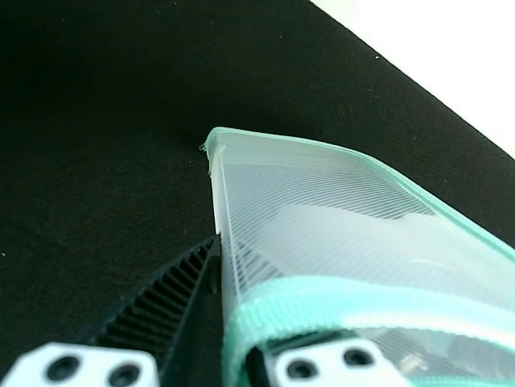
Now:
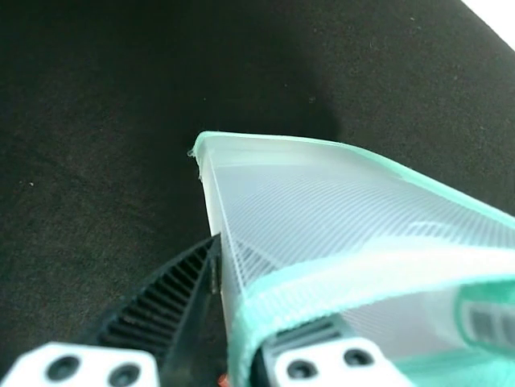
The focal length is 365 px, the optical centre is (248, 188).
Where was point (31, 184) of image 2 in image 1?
[3, 254]
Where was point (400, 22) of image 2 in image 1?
[360, 92]
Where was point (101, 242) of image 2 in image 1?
[79, 318]
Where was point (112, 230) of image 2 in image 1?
[91, 303]
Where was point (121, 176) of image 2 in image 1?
[104, 241]
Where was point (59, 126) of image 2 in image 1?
[40, 191]
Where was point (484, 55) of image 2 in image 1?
[435, 118]
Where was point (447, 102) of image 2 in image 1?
[411, 159]
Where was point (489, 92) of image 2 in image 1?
[446, 149]
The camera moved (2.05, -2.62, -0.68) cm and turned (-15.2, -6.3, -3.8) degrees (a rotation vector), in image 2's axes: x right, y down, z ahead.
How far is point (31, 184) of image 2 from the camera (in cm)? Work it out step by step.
In image 1: (3, 254)
Lens distortion: small
Corrected for the turn = (3, 254) rotated by (15.2, 6.3, 3.8) degrees = (58, 141)
Parallax in y = 141 − 184 = -43 px
Pixels from centre = 141 − 188 = -47 px
Depth = (focal length × move down − pixels from centre × move ahead) ÷ parallax = (365 × (-2.62) − (-47) × (-0.68)) ÷ (-43) = (-956.3 − 31.96) ÷ (-43) = -988.26 ÷ (-43) = 23.0 cm
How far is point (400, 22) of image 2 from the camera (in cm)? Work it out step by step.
In image 1: (360, 92)
Lens distortion: small
Corrected for the turn = (360, 92) rotated by (15.2, 6.3, 3.8) degrees = (433, -19)
Parallax in y = -19 − 22 = -41 px
Pixels from centre = -19 − 188 = -207 px
Depth = (focal length × move down − pixels from centre × move ahead) ÷ parallax = (365 × (-2.62) − (-207) × (-0.68)) ÷ (-41) = (-956.3 − 140.76) ÷ (-41) = -1097.06 ÷ (-41) = 26.8 cm
